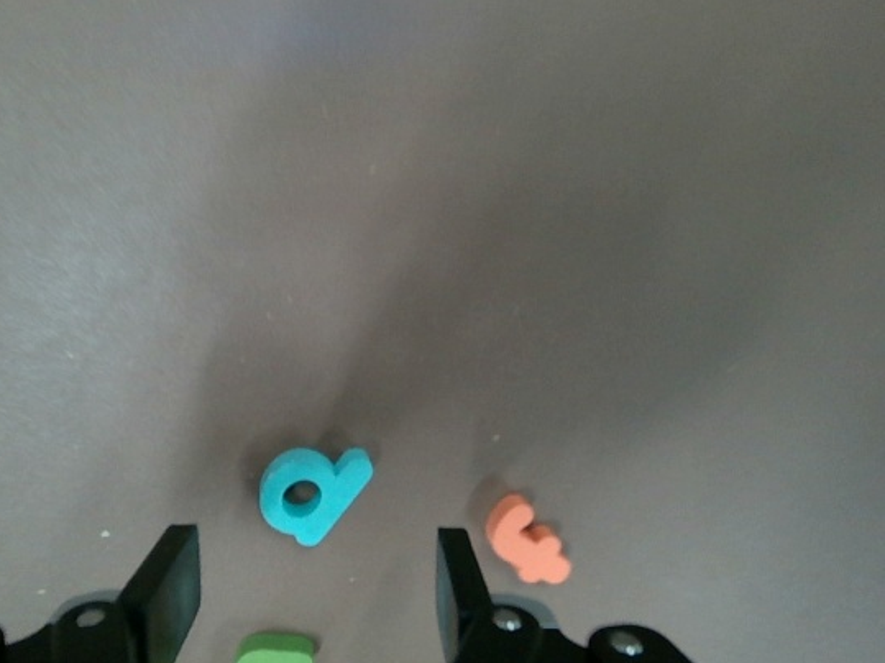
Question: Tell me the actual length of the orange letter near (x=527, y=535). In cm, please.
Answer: ~3.1cm

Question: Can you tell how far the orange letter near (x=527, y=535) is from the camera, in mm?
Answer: ~195mm

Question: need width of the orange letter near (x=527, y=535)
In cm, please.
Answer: ~1.8cm

